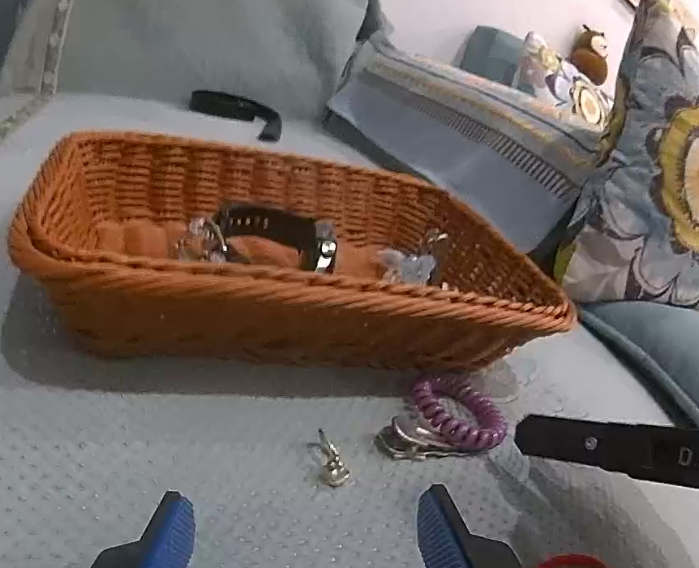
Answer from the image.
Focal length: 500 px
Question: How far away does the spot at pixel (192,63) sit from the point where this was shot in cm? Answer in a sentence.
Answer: The z-distance from the camera to the spot at pixel (192,63) is 97.9 cm.

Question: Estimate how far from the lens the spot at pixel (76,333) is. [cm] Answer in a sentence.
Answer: The picture puts the spot at pixel (76,333) at a depth of 19.5 cm.

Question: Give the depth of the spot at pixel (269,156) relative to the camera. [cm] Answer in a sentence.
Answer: The picture puts the spot at pixel (269,156) at a depth of 34.3 cm.

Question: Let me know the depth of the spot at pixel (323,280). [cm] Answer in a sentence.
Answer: In camera coordinates, the spot at pixel (323,280) has a depth of 19.5 cm.

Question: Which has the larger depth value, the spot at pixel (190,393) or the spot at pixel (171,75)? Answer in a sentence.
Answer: For the spot at pixel (190,393) versus the spot at pixel (171,75), the deeper object is the spot at pixel (171,75).

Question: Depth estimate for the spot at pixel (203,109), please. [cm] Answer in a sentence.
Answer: From the lens, the spot at pixel (203,109) is about 92.1 cm away.

